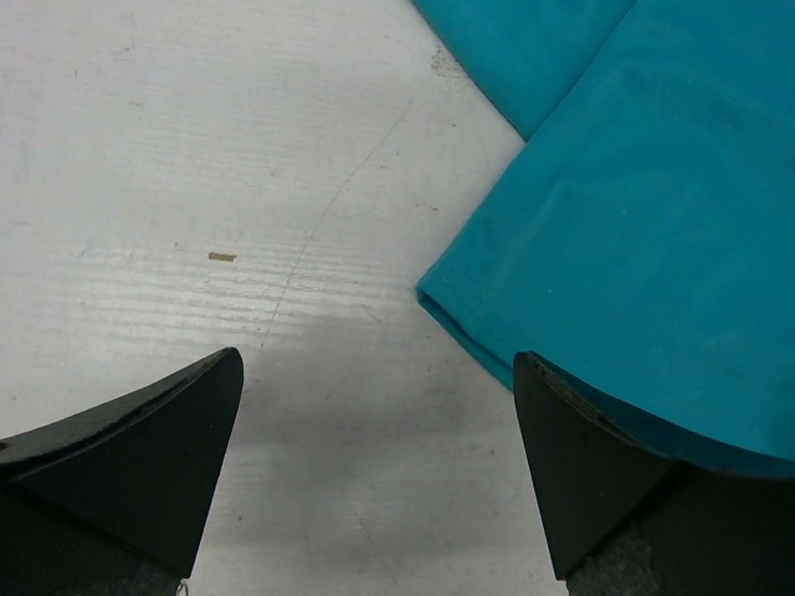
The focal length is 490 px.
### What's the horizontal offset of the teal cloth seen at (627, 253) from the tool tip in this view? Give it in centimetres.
Right: 10.8 centimetres.

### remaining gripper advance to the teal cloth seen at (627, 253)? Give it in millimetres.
75 millimetres.

